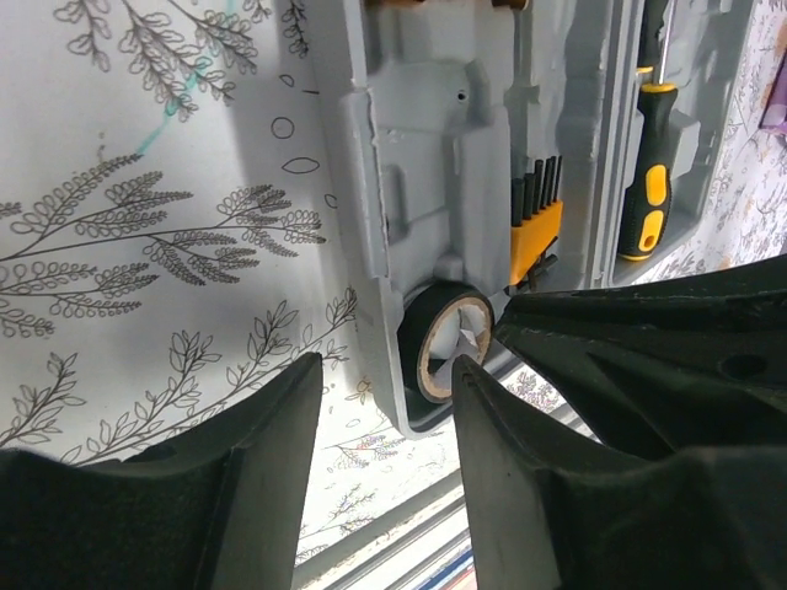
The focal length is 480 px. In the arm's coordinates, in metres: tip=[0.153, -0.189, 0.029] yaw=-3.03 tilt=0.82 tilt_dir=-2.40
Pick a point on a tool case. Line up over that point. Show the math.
Tool case: pixel (449, 95)
Where the gripper would land: (380, 358)
Error right in the image ≈ 0.033 m
Error up in the image ≈ 0.076 m
Image right, in the arm's axes = (cos(yaw), sin(yaw)) = (cos(-3.03), sin(-3.03)) = (-0.994, -0.111)
Image up, in the arm's axes = (-sin(yaw), cos(yaw)) = (0.111, -0.994)
Move = error right · image right + error up · image up = 0.033 · (-0.994, -0.111) + 0.076 · (0.111, -0.994) = (-0.024, -0.079) m
New position = tip + move = (0.153, -0.189) + (-0.024, -0.079) = (0.129, -0.268) m
Distance to move = √((-0.024)² + (-0.079)²) = 0.083 m
Lined up to begin with (within 0.02 m)? 0.083 ≥ 0.02, so no
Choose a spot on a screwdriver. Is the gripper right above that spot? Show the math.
Screwdriver: pixel (648, 196)
Where the gripper would land: (380, 358)
Error right in the image ≈ 0.157 m
Error up in the image ≈ 0.031 m
Image right, in the arm's axes = (cos(yaw), sin(yaw)) = (cos(-3.03), sin(-3.03)) = (-0.994, -0.111)
Image up, in the arm's axes = (-sin(yaw), cos(yaw)) = (0.111, -0.994)
Move = error right · image right + error up · image up = 0.157 · (-0.994, -0.111) + 0.031 · (0.111, -0.994) = (-0.153, -0.048) m
New position = tip + move = (0.153, -0.189) + (-0.153, -0.048) = (0.000, -0.237) m
Distance to move = √((-0.153)² + (-0.048)²) = 0.160 m
Lined up (within 0.02 m)? 0.160 ≥ 0.02, so no
